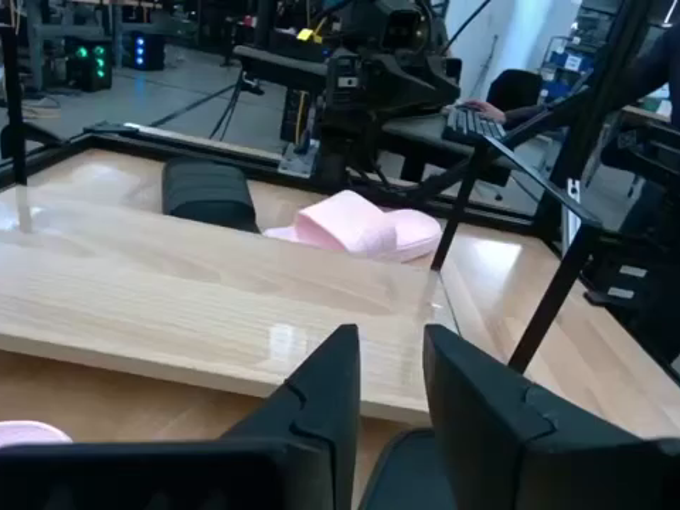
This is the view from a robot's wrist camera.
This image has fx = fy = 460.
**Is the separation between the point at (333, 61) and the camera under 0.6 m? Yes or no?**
yes

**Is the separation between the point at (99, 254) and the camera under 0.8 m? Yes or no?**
yes

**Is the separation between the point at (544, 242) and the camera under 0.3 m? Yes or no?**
no

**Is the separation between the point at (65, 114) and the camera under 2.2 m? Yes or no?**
no

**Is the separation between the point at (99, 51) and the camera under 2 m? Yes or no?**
no

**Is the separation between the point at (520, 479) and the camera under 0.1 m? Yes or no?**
yes

